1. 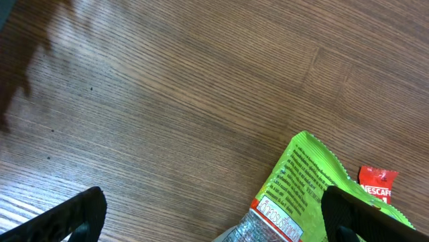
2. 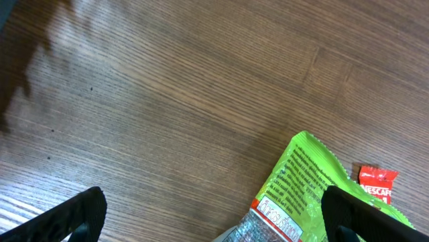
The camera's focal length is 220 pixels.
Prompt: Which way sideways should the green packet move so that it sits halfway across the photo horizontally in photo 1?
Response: left

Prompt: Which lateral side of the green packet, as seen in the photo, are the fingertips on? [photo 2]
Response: left

